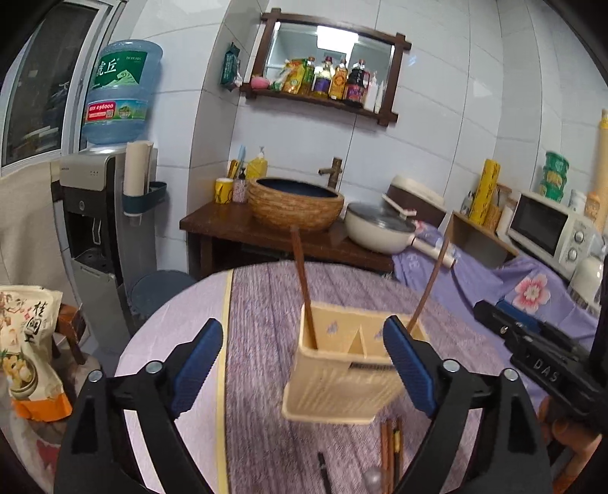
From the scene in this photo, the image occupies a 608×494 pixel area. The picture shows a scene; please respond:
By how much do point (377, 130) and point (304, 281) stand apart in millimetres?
1082

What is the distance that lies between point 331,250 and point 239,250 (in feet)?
1.513

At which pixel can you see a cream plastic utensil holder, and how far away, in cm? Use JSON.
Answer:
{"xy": [342, 365], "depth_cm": 19.2}

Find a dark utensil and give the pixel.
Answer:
[325,471]

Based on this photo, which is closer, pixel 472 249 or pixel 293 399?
pixel 293 399

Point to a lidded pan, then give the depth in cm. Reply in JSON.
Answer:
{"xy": [380, 228], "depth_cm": 75.8}

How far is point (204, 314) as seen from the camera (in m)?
0.389

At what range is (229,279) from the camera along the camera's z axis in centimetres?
49.4

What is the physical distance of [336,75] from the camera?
828mm

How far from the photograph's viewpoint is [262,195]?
0.778 meters

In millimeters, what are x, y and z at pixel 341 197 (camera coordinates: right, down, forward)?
(150, -232, 893)

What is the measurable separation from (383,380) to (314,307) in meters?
0.110

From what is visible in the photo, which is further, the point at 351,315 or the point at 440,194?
the point at 440,194

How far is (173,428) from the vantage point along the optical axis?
44mm

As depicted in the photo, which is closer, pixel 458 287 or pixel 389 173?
pixel 458 287

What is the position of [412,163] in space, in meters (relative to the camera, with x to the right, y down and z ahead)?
(0.570, -0.487, 1.065)

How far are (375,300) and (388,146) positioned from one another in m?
0.862

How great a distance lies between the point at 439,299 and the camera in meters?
0.722

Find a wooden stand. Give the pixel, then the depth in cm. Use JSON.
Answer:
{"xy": [218, 220], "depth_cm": 82.5}

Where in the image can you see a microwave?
(551, 232)

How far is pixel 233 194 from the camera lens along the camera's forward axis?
103.5 centimetres

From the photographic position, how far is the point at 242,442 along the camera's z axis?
20.9cm

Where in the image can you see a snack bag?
[27,350]
